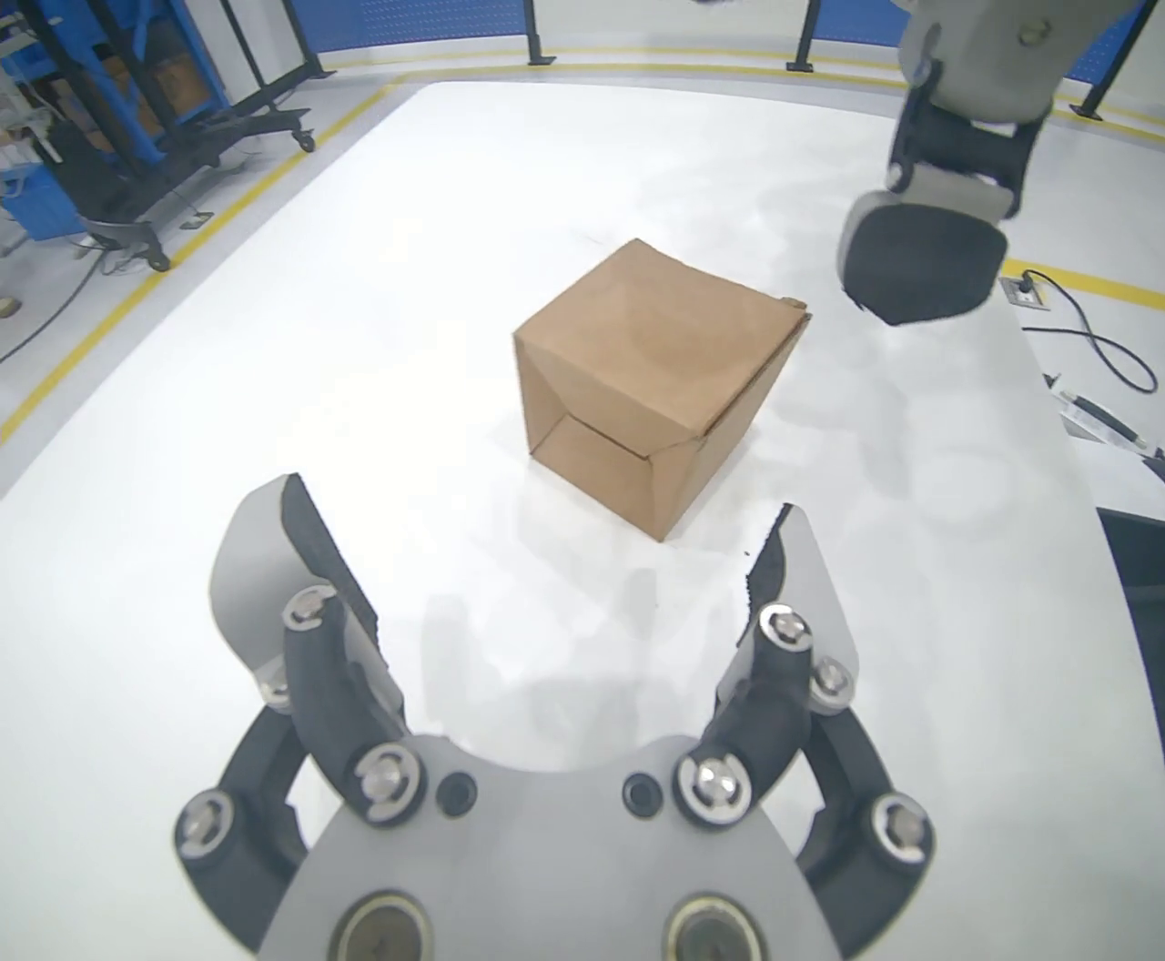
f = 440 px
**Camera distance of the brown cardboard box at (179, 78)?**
75 inches.

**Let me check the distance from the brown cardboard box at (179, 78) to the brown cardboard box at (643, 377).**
128 inches.

